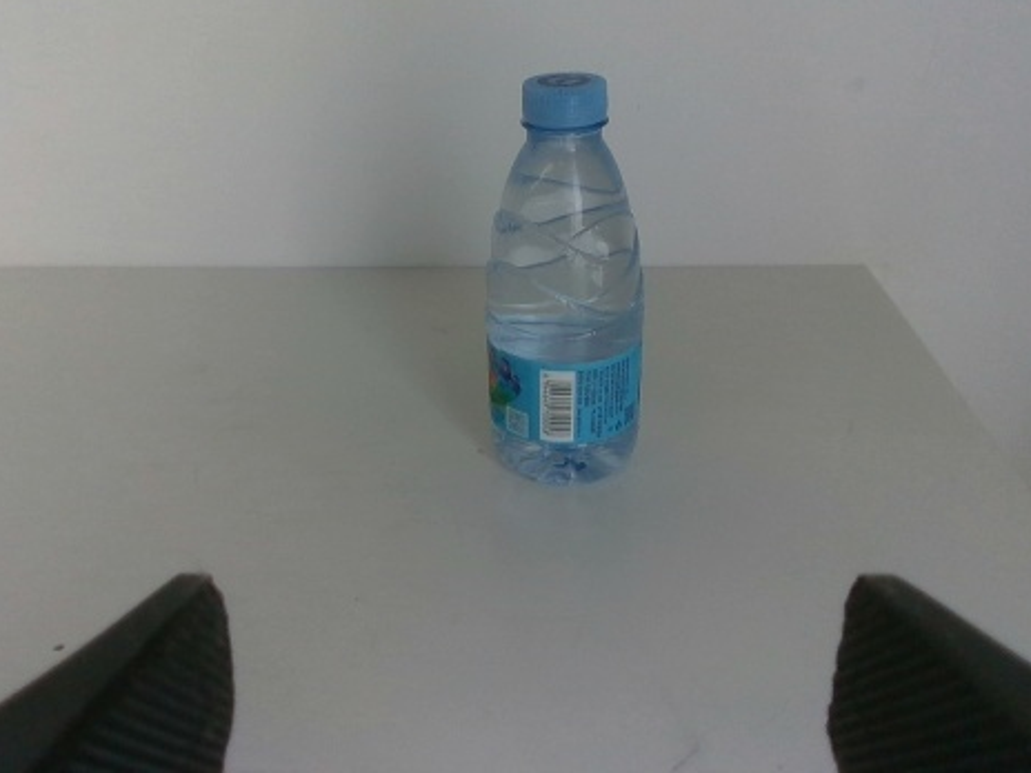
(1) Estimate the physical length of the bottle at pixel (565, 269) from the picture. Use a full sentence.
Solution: Measured along its longest side, the bottle at pixel (565, 269) is about 6.3 in.
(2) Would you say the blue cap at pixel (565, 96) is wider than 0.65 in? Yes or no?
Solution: Yes.
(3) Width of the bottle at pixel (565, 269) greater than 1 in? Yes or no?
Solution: Yes.
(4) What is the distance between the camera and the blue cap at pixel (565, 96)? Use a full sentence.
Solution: From the lens, the blue cap at pixel (565, 96) is about 13.7 in away.
